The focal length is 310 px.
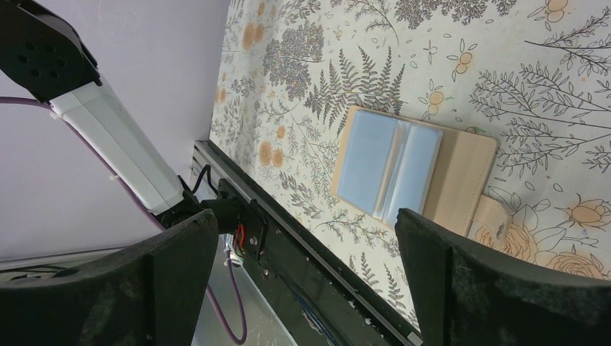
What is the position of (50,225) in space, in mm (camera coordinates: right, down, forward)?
(-563, 108, 674)

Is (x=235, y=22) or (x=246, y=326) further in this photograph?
(x=235, y=22)

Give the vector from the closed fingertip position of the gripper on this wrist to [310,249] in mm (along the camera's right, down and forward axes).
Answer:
(4, 76, 256)

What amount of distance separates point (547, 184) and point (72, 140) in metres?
0.78

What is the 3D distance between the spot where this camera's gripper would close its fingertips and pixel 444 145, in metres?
0.16

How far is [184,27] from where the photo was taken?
2.193ft

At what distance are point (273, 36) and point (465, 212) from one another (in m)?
0.38

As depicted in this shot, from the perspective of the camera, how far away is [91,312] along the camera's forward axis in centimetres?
6.3

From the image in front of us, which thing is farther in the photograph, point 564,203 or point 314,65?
point 314,65

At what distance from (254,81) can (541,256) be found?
46.1cm

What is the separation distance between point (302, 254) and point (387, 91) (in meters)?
0.23

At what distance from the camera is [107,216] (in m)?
0.73

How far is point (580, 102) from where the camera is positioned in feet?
0.62

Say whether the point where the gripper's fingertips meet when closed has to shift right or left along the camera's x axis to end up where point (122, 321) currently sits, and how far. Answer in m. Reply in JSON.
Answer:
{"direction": "left", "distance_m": 0.043}

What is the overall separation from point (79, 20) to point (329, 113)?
53.4 centimetres

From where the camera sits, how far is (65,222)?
0.69 meters

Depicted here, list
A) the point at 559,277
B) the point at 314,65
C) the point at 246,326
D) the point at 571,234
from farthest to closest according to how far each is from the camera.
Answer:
the point at 246,326
the point at 314,65
the point at 571,234
the point at 559,277

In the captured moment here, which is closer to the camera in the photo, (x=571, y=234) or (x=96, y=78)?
(x=571, y=234)

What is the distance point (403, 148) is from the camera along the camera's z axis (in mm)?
280

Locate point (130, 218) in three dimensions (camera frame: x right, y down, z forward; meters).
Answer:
(-0.442, 0.105, 0.770)

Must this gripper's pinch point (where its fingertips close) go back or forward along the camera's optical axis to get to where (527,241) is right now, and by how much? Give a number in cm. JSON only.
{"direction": "forward", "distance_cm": 6.1}

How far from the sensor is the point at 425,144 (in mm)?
261

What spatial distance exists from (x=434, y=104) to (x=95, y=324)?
10.59 inches

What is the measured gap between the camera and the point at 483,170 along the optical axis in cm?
22.9

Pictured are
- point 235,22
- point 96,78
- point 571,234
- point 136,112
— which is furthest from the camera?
point 136,112

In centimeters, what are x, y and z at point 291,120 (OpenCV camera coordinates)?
(-2.4, -8.0, 44.0)

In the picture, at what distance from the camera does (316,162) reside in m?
0.39
